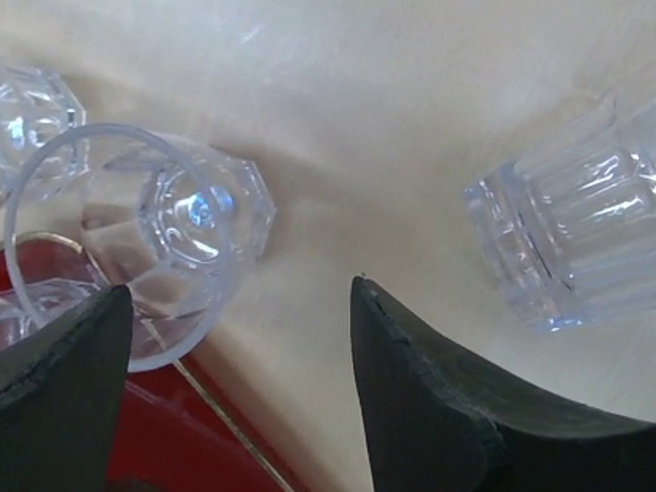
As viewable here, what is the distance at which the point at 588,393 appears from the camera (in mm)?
209

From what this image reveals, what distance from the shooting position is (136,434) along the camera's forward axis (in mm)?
240

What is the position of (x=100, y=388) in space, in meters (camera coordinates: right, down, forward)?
(-0.043, 0.027, 0.116)

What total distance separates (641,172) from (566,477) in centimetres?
11.9

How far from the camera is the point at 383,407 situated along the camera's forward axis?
11.2 cm

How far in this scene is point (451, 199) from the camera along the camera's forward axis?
8.06 inches

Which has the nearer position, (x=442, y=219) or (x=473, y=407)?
(x=473, y=407)

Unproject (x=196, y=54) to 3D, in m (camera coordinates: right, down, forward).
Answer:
(-0.046, -0.067, 0.210)

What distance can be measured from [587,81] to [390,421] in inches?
5.22

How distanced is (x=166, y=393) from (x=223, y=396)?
0.022 meters

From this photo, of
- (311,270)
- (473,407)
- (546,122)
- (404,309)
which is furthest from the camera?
(311,270)

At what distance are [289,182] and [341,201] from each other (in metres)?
0.019

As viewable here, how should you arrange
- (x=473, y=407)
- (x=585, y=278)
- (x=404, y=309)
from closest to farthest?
1. (x=473, y=407)
2. (x=404, y=309)
3. (x=585, y=278)

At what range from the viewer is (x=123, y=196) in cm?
22.0

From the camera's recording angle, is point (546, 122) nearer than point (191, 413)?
Yes

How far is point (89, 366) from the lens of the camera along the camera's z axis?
10.9 cm

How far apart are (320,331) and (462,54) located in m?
0.103

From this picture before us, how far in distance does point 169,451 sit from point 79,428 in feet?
0.476

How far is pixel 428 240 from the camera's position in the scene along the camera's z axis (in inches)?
8.22

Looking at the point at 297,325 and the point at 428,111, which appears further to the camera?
the point at 297,325

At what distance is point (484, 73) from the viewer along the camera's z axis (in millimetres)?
195

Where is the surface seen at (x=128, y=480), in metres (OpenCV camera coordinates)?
(-0.080, 0.094, 0.247)

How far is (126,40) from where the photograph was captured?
214 mm
